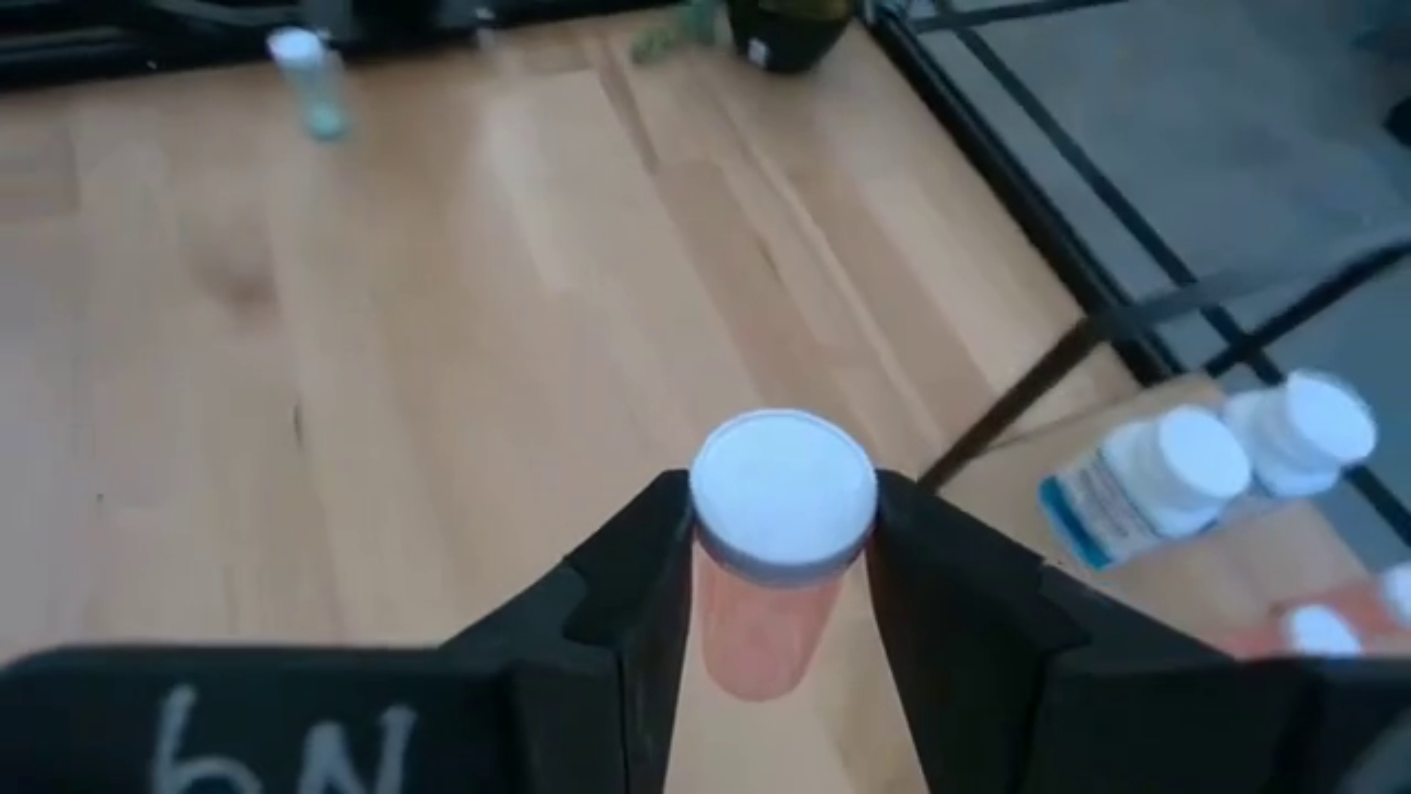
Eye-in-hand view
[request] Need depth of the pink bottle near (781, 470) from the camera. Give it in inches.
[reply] 4.0 inches
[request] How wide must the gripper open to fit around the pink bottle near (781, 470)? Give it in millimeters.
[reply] 21 millimeters
